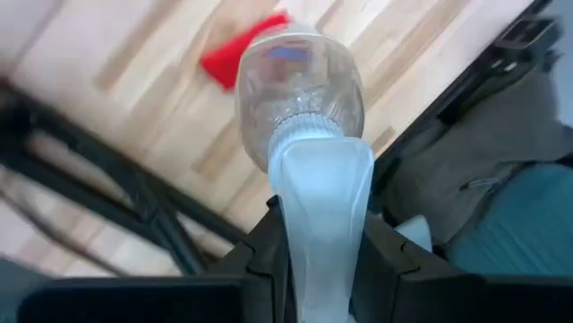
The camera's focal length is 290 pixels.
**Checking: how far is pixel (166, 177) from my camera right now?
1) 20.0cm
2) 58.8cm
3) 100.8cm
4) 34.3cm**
4) 34.3cm

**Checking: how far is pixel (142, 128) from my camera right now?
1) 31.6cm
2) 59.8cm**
1) 31.6cm

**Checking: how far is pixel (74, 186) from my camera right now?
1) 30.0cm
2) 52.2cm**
1) 30.0cm

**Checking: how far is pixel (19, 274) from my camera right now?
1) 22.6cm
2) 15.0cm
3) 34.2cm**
3) 34.2cm

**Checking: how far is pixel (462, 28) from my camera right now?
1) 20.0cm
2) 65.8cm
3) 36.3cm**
3) 36.3cm

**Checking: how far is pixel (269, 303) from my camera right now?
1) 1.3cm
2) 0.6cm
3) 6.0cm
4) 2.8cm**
3) 6.0cm

